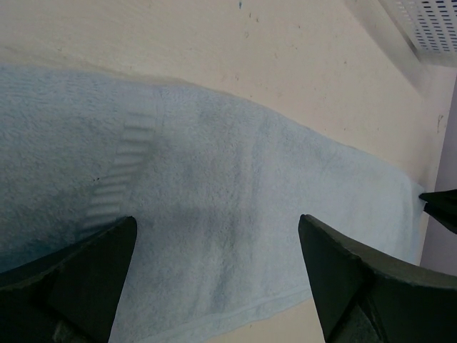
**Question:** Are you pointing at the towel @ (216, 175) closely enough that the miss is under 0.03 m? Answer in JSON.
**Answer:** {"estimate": true}

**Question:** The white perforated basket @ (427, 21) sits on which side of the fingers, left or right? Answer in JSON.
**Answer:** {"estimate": "right"}

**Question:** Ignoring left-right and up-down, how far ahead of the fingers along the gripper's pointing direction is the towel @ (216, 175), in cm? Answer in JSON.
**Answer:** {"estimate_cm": 4.3}

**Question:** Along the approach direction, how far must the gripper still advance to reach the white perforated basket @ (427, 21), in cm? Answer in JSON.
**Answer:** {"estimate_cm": 28.2}

